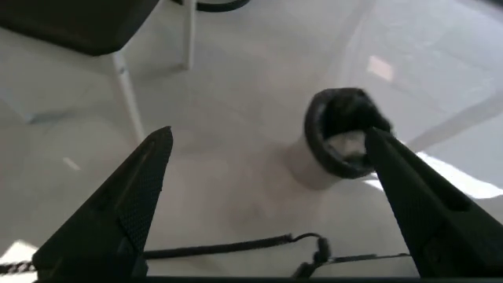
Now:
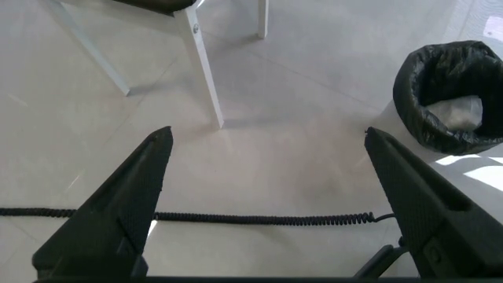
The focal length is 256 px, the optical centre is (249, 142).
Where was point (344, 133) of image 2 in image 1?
[265, 160]
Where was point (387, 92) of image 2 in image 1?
[298, 124]
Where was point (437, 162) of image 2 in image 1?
[336, 185]
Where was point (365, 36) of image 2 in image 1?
[280, 73]
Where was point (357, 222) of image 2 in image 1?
[279, 244]
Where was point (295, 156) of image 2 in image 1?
[221, 184]
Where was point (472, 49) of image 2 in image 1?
[357, 95]
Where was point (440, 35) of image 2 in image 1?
[336, 77]
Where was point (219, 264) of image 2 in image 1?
out of view
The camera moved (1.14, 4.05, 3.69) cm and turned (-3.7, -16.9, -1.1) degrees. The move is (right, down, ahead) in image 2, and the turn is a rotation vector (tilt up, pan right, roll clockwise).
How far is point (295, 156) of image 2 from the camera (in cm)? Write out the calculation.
Match in image 1: (221, 184)
Lens distortion: small
Corrected for the turn = (221, 184) rotated by (3.7, 16.9, 1.1) degrees = (296, 168)
Shift in y = 168 - 156 = 12 px
Pixels from centre = 168 - 142 = 26 px
Depth = (focal length * move down - pixels from centre * move ahead) / shift = (256 * 4.05 - 26 * 3.69) / 12 = (1036.8 - 95.94) / 12 = 940.86 / 12 = 78.4 cm
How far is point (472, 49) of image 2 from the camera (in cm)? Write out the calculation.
Match in image 1: (357, 95)
Lens distortion: small
Corrected for the turn = (357, 95) rotated by (3.7, 16.9, 1.1) degrees = (466, 70)
Shift in y = 70 - 49 = 21 px
Pixels from centre = 70 - 142 = -72 px
Depth = (focal length * move down - pixels from centre * move ahead) / shift = (256 * 4.05 - (-72) * 3.69) / 21 = (1036.8 - (-265.68)) / 21 = 1302.48 / 21 = 62.0 cm
